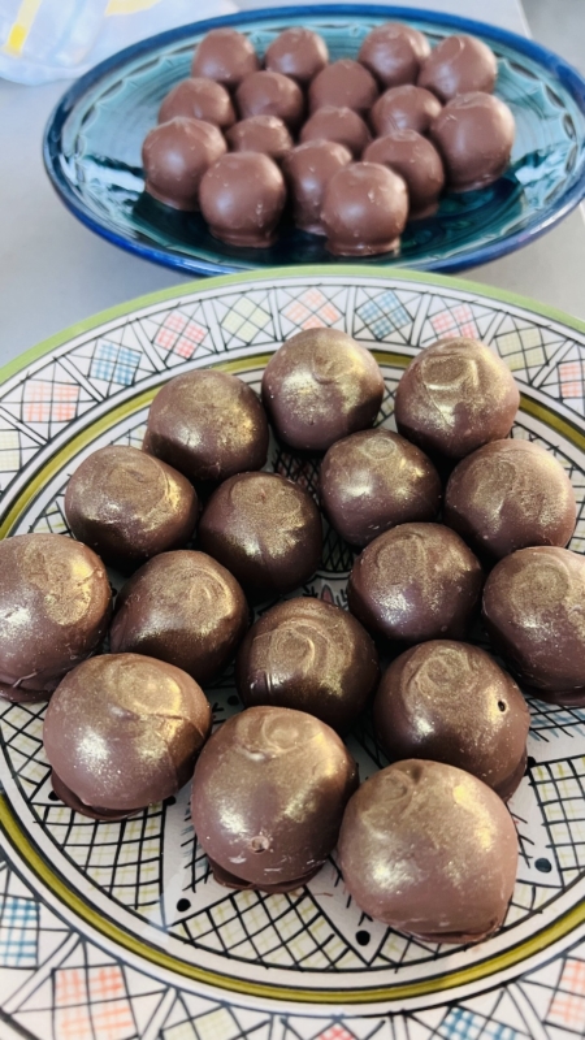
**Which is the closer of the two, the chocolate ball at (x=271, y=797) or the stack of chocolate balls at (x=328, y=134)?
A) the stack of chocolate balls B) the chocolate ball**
B) the chocolate ball

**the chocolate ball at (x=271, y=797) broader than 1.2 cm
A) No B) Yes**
B) Yes

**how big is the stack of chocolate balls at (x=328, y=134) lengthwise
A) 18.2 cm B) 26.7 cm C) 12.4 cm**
C) 12.4 cm

